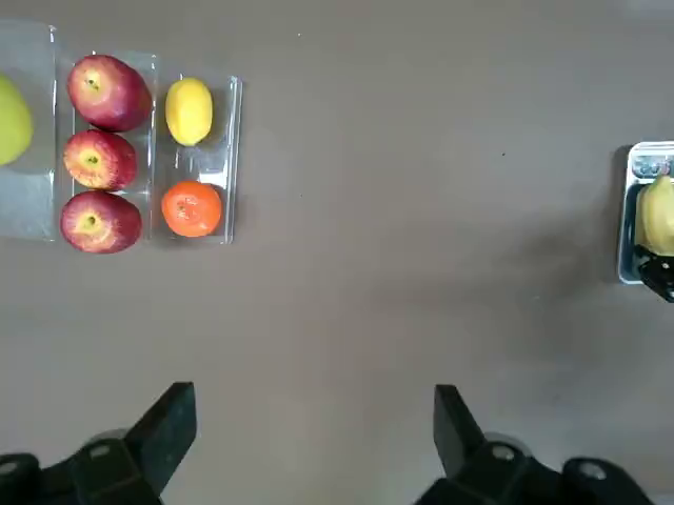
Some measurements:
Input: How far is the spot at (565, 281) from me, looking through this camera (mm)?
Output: 623 mm
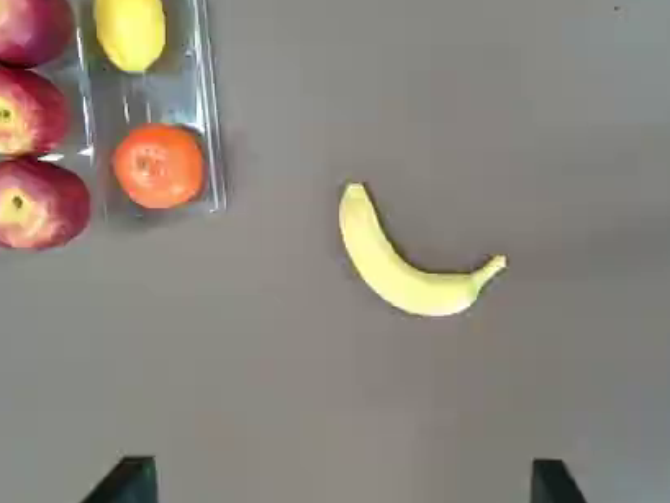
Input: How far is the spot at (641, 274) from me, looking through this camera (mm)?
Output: 623 mm
